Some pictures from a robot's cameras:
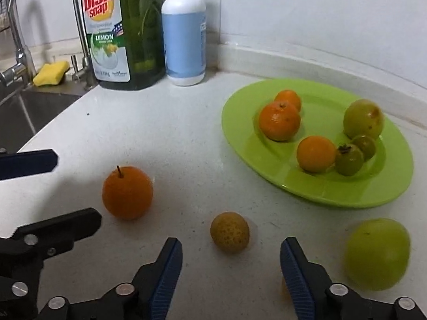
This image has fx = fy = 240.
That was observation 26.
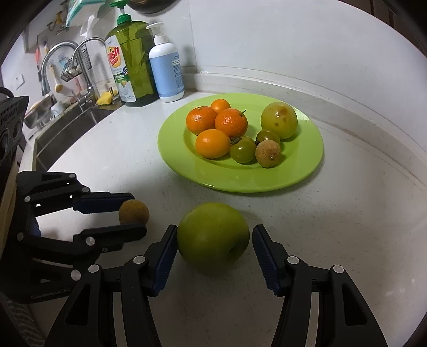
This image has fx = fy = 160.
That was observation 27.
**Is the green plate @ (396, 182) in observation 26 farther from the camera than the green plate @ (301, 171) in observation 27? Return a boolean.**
true

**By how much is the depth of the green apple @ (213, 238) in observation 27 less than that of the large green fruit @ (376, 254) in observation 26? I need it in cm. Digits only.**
3.3

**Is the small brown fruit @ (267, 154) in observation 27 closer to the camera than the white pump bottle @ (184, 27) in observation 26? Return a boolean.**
true

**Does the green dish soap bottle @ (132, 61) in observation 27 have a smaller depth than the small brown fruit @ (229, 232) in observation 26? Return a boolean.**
false

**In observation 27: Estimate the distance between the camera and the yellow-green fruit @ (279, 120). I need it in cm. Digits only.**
17.0

